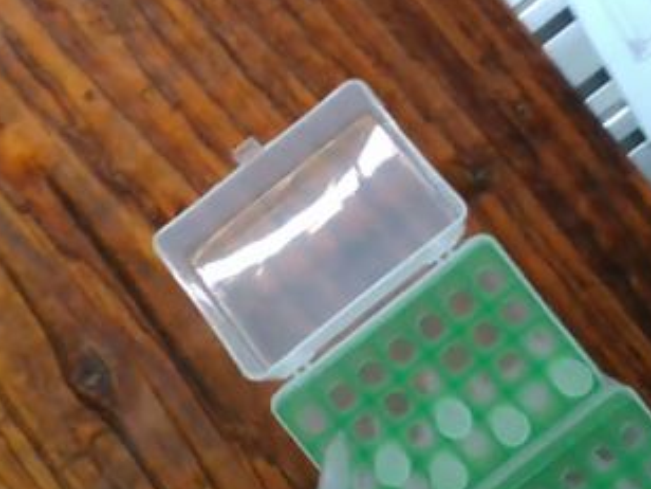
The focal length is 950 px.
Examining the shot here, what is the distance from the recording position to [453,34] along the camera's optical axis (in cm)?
53.4

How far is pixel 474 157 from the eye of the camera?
1.759 ft

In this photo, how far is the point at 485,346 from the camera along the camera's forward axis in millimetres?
405

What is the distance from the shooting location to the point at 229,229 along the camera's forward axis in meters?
0.468

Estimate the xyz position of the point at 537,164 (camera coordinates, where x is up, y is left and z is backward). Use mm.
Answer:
(45, -120, -536)

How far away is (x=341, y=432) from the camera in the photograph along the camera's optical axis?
407 mm

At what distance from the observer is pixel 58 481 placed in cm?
54.5

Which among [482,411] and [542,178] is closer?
[482,411]

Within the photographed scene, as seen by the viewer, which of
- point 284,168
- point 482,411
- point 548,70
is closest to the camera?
point 482,411

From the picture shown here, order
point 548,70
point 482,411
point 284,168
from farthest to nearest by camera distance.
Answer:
point 548,70 → point 284,168 → point 482,411

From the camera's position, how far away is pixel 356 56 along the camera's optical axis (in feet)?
1.758

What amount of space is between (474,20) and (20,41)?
0.833 feet

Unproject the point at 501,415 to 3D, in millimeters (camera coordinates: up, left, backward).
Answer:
(-72, -74, -396)

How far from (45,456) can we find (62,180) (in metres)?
0.156

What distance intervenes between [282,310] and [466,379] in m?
0.115

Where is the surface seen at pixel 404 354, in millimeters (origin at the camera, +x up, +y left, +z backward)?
(-47, -34, -407)

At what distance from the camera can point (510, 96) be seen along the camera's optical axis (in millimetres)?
535

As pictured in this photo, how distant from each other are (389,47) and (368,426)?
9.01 inches

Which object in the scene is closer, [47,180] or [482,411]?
[482,411]

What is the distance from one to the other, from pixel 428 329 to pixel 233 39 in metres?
0.221

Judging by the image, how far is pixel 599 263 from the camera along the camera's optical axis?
537 mm

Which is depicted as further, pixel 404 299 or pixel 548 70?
pixel 548 70

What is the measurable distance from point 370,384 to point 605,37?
25.5 centimetres
